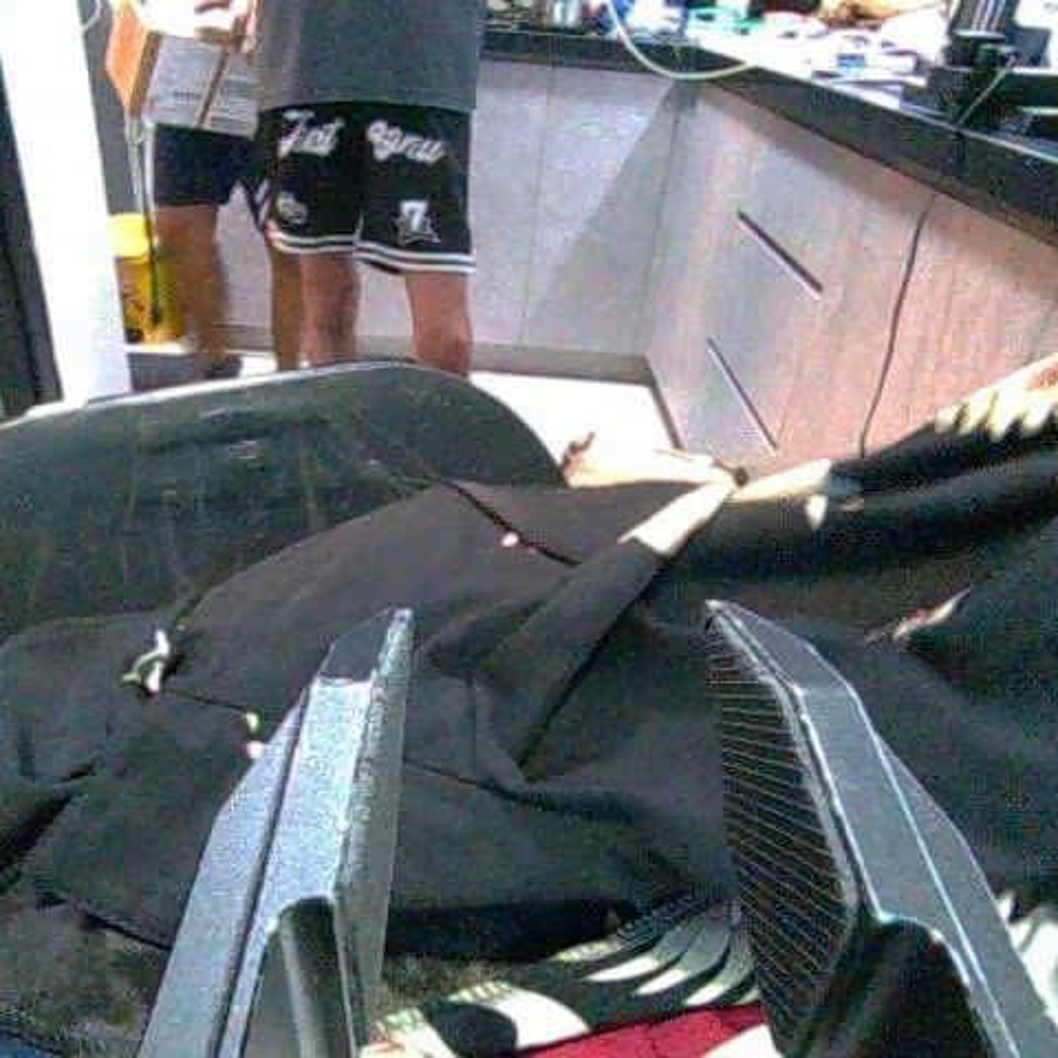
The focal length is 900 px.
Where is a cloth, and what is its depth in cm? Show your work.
Location: (408, 54)
Endpoints: (256, 56), (479, 56)
Span in the image = 479 − 256 = 223 px
True span ≈ 26.7 cm
Distance from the camera = focal length × true span ÷ span in the image = 900 × 26.7 ÷ 223 = 107.8 cm
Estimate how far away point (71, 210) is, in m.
0.939
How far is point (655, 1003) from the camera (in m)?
0.226
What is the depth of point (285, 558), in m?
0.307
